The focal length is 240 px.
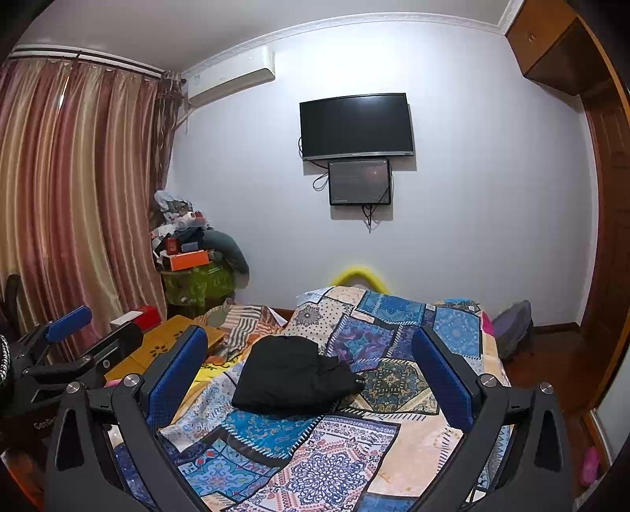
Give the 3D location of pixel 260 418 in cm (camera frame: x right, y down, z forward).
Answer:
(-10.9, 37.4, 47.9)

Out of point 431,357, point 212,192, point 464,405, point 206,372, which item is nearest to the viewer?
point 464,405

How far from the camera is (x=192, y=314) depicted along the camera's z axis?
5.423ft

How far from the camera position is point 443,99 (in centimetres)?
115.1

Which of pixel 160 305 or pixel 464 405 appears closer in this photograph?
pixel 464 405

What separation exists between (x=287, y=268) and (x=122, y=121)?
183.0cm

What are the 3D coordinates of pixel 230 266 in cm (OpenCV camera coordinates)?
(-61.8, 5.0, 190.5)

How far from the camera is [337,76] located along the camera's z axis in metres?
1.34

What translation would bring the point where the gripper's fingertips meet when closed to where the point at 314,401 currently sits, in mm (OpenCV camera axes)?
(14, 269, 332)

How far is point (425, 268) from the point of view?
147.1 centimetres

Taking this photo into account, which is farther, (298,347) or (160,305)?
(160,305)

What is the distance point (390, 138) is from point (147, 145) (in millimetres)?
1890

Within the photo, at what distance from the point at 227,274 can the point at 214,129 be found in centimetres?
124.0

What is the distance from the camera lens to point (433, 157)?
128.8cm

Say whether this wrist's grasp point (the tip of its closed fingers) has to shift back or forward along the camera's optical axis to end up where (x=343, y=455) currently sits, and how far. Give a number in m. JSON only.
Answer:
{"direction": "forward", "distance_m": 0.196}

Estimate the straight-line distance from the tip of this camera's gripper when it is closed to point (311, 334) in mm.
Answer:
658

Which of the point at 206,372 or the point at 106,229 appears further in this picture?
the point at 106,229

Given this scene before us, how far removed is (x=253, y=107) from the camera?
1591 millimetres

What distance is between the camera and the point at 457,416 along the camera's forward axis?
0.06 metres

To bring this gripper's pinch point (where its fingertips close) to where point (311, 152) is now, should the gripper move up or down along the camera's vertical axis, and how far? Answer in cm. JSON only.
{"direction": "up", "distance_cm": 73.8}

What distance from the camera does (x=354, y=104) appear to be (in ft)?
4.29

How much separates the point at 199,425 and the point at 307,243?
1398mm

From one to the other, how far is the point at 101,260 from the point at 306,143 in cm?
162.8

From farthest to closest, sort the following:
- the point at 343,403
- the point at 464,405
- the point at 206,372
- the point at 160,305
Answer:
1. the point at 160,305
2. the point at 206,372
3. the point at 343,403
4. the point at 464,405

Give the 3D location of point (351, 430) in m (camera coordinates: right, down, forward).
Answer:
(0.088, 0.336, 0.389)

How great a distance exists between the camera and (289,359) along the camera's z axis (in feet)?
2.01

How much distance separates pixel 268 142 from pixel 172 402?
5.957 feet
